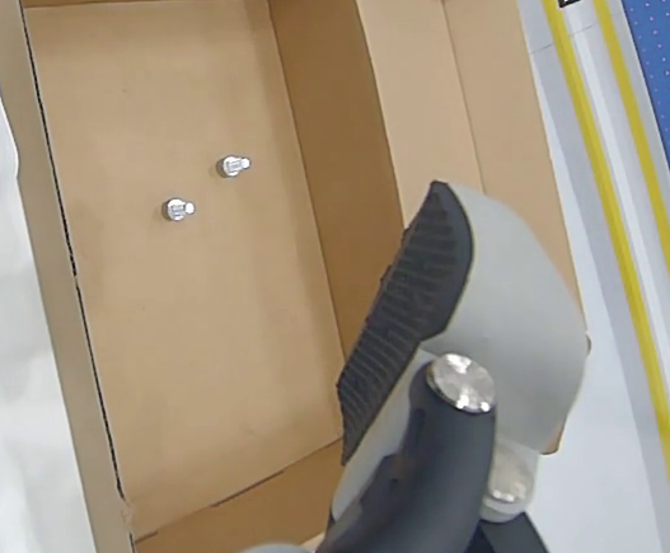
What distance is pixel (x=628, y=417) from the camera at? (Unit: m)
approximately 2.315 meters

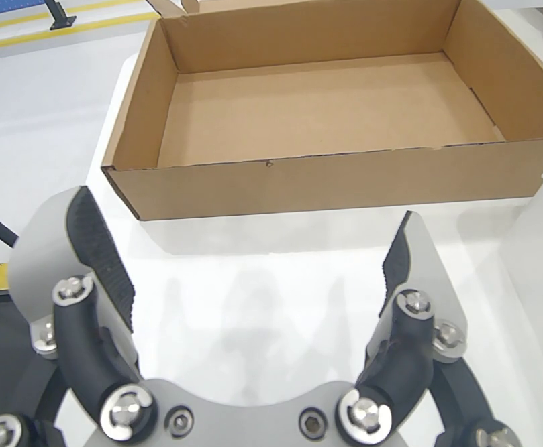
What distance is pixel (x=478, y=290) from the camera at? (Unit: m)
approximately 0.230 meters

